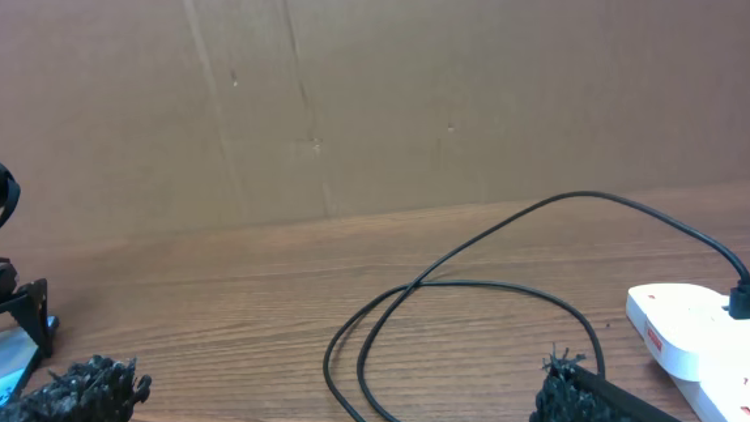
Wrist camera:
the connector sideways correction: Right 24 cm
the connector ahead of fingertips along the approach axis: 14 cm
